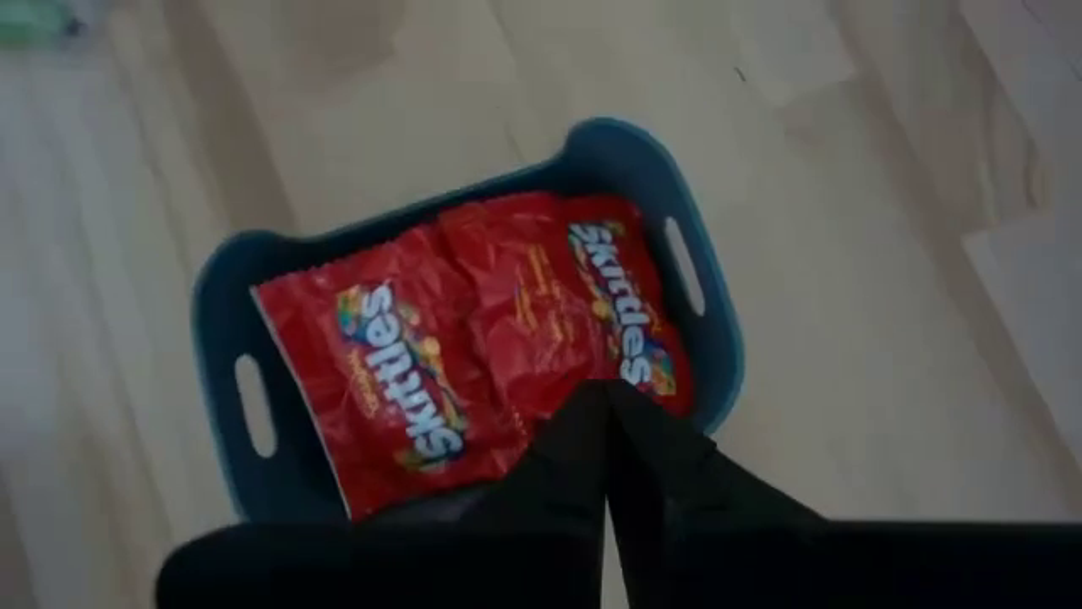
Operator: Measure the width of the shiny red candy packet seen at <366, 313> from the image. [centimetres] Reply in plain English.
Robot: The shiny red candy packet seen at <366, 313> has a width of 5.6 cm.
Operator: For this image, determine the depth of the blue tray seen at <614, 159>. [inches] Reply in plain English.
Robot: Measured from the camera, the blue tray seen at <614, 159> is 6.9 in away.
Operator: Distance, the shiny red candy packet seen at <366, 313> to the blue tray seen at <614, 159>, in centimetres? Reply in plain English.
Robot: The Euclidean distance from the shiny red candy packet seen at <366, 313> to the blue tray seen at <614, 159> measures 9.2 cm.
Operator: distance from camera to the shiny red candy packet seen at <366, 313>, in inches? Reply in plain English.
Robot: The shiny red candy packet seen at <366, 313> is at a depth of 6.6 in.
